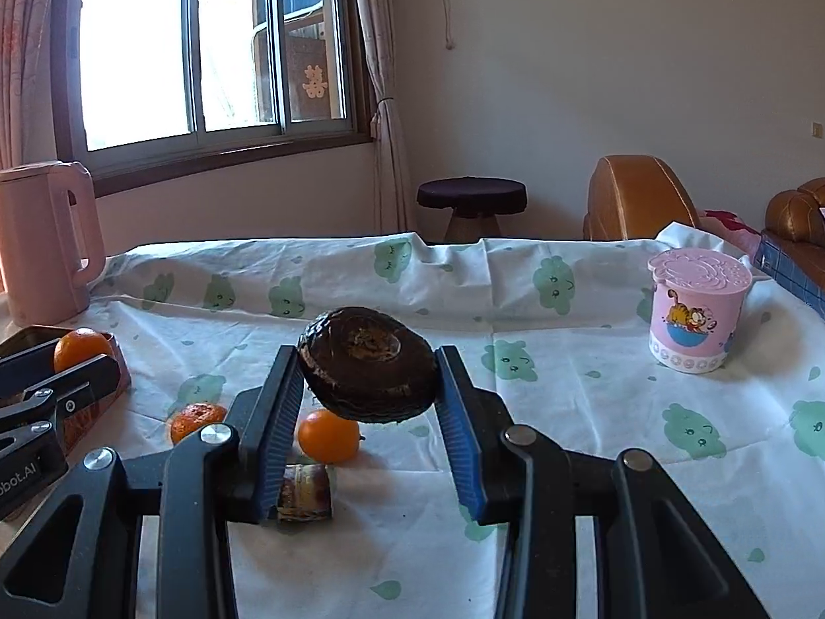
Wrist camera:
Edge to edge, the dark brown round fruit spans 36 mm.
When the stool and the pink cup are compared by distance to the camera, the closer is the pink cup.
